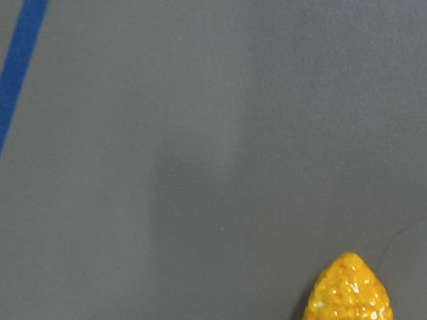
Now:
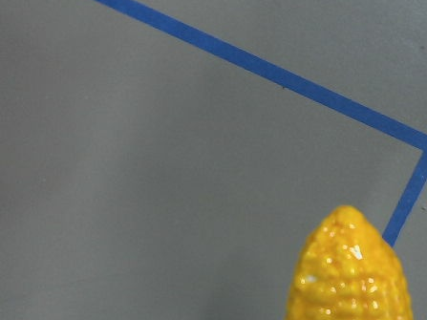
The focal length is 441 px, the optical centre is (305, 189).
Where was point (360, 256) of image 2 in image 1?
moved
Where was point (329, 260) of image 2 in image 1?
moved
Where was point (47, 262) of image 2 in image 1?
out of view
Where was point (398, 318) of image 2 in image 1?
moved
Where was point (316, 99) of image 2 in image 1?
out of view
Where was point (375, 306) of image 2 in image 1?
moved
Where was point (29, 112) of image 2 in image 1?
out of view
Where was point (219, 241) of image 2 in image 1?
out of view
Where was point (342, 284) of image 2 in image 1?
moved
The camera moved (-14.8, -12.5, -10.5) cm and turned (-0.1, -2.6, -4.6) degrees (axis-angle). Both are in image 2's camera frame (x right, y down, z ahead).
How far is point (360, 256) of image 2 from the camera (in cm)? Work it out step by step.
In image 1: it moved, so can't triangulate
Estimated depth ≈ 14.8 cm
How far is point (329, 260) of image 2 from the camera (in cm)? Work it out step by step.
In image 1: it moved, so can't triangulate
Estimated depth ≈ 14.7 cm
